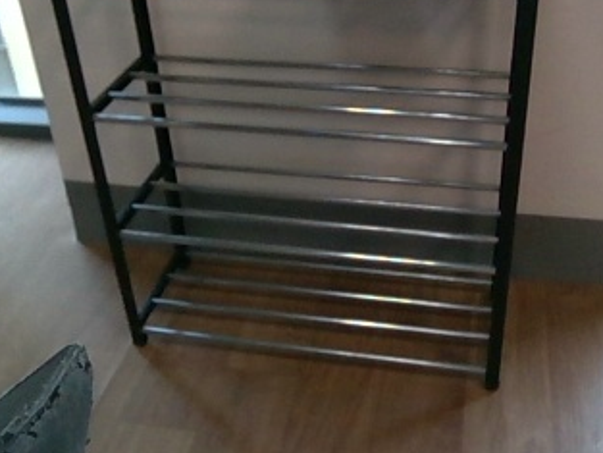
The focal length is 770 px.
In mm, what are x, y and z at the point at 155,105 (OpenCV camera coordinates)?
(-204, -171, 1086)

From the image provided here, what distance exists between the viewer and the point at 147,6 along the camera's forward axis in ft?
3.307

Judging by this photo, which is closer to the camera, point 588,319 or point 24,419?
point 24,419

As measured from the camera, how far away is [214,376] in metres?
1.019

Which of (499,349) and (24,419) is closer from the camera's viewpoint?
(24,419)

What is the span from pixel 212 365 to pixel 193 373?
1.06 inches

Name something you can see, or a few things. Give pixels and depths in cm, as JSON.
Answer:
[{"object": "black shoe rack", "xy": [509, 145], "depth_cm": 78.9}]

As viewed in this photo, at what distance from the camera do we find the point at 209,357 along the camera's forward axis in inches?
41.35

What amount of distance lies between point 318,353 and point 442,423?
7.47 inches

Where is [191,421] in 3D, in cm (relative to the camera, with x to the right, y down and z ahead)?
(-13.4, 23.9, 96.0)

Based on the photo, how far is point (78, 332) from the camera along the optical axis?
43.54 inches

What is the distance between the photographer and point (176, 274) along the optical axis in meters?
1.158

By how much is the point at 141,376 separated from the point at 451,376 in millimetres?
406

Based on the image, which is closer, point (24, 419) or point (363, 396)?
point (24, 419)

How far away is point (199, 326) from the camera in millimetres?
1102

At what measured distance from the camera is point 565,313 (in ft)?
3.581

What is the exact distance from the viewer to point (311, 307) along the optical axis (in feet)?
3.663

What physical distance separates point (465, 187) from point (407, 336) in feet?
0.727
